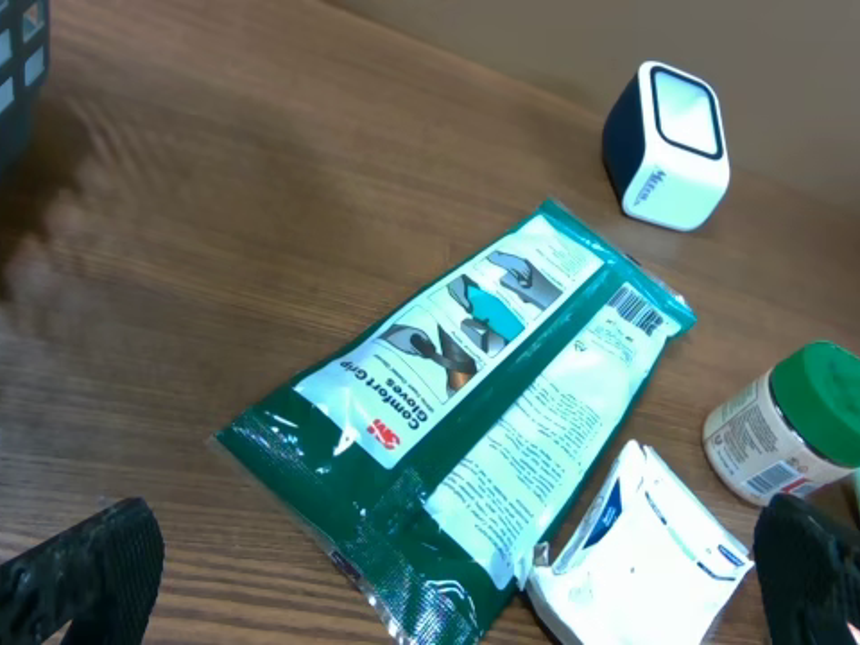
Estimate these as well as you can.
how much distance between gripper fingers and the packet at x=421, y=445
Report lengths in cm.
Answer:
around 17.9 centimeters
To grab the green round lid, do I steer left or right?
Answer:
right
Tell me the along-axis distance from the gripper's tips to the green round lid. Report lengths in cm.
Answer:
around 17.9 centimeters
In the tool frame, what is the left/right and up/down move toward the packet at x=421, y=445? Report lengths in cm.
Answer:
1.8 centimeters to the left / 9.8 centimeters down
